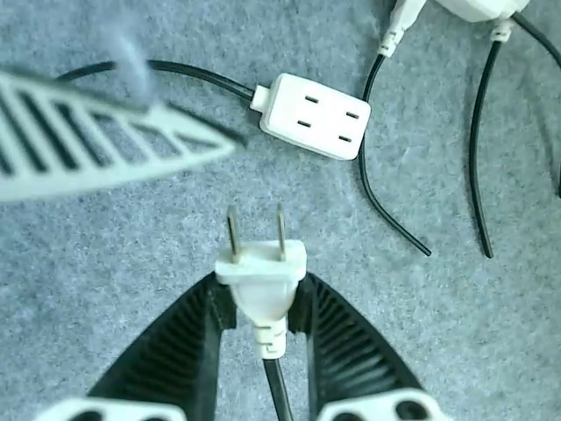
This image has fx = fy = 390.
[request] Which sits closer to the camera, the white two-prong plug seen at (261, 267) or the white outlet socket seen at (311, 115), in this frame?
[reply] the white two-prong plug
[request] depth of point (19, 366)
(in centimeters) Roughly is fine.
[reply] 20cm
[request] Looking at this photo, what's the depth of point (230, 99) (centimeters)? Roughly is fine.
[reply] 20cm
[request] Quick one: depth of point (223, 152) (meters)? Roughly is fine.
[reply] 0.06m
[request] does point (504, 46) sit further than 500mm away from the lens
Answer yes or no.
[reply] no
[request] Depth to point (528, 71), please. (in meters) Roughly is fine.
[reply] 0.23m
